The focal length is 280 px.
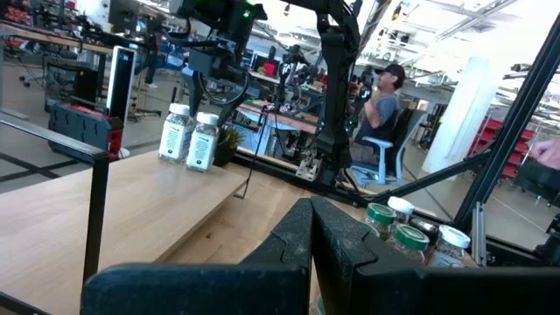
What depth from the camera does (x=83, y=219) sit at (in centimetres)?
31.4

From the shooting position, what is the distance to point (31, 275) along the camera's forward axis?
0.232m

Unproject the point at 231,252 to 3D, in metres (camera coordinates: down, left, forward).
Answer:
(0.135, 0.074, 0.412)

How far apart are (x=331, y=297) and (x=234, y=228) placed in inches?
16.38

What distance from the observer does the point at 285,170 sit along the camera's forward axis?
0.832 m

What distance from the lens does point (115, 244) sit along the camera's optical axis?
0.292 meters

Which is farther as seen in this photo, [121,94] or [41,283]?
[121,94]

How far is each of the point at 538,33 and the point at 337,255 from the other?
4806 millimetres

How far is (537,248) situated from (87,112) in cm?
278.7

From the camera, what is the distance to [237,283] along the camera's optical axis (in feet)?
0.112

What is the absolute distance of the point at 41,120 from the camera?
279.2 centimetres

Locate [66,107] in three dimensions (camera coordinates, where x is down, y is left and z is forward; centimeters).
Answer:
(-42.9, 176.1, 229.4)

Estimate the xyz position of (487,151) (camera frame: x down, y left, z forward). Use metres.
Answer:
(-0.019, -0.495, 0.674)

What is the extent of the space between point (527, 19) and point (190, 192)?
4.716m

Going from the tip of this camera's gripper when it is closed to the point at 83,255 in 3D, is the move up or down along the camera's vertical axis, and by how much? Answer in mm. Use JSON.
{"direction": "down", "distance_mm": 72}

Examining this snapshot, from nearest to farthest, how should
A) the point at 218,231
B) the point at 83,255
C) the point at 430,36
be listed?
the point at 83,255, the point at 218,231, the point at 430,36

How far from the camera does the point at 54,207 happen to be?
31.5 cm

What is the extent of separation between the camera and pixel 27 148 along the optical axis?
225.0cm

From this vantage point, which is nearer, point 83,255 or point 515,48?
point 83,255

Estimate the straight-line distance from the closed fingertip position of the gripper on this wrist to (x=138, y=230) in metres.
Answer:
0.284

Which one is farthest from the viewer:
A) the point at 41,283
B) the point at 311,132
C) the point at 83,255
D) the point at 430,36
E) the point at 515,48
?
the point at 430,36

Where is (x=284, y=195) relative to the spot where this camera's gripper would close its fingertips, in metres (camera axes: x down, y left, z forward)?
(0.067, 0.003, 0.570)

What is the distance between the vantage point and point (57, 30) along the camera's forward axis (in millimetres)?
2900

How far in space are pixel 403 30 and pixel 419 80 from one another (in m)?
0.771

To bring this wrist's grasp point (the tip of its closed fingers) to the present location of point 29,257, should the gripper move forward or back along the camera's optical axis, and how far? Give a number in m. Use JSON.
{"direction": "forward", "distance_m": 0.137}

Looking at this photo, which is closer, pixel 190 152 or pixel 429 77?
pixel 190 152

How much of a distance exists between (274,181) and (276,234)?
0.683 meters
